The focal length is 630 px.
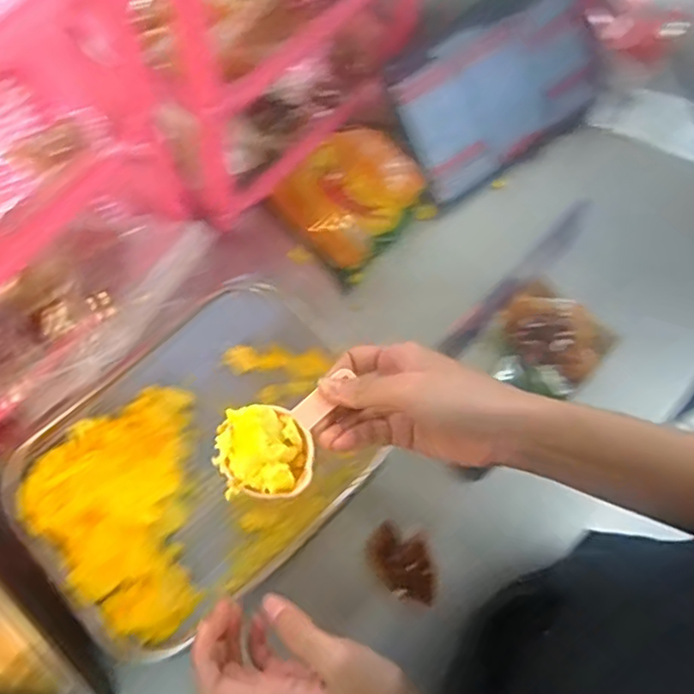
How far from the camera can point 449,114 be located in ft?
2.238

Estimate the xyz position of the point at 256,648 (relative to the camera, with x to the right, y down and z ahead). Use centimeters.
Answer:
(-6.0, 19.8, 40.5)

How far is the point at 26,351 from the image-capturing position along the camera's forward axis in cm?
48.5

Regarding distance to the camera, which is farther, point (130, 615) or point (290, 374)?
point (290, 374)

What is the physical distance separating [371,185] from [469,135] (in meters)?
0.156

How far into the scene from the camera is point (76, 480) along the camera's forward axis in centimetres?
48.4

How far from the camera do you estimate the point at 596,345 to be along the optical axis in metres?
0.586

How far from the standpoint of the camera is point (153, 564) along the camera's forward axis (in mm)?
480

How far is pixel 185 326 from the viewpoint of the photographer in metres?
0.578

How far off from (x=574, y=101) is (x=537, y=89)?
0.169ft

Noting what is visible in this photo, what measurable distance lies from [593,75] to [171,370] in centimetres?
56.5

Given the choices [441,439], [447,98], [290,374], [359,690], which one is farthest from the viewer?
[447,98]

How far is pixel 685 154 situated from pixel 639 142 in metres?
0.051

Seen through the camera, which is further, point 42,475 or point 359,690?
point 42,475

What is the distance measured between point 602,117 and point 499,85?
13.6 cm

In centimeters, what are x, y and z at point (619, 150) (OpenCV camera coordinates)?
(30.5, -22.2, 74.7)

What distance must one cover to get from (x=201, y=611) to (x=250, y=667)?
0.113 meters

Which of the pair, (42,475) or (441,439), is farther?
(42,475)

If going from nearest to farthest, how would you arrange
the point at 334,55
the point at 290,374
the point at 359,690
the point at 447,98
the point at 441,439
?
the point at 359,690 → the point at 441,439 → the point at 290,374 → the point at 447,98 → the point at 334,55

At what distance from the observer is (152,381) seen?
1.846 feet

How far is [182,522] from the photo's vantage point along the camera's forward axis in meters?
0.506

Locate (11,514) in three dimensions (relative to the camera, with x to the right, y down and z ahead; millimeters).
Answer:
(-265, 132, 469)

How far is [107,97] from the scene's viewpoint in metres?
0.498
